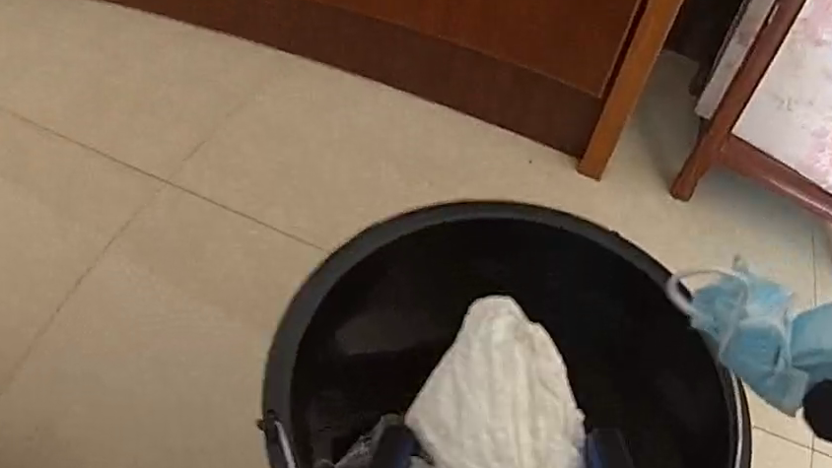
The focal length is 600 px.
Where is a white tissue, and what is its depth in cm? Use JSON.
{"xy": [500, 423], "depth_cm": 10.2}
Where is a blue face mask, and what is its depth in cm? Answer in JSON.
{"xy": [779, 352], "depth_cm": 15.8}
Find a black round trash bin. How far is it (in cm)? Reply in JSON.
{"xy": [357, 343], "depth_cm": 35.0}
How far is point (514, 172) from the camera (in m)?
0.714
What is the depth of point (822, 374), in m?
0.150
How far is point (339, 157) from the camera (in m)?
0.669
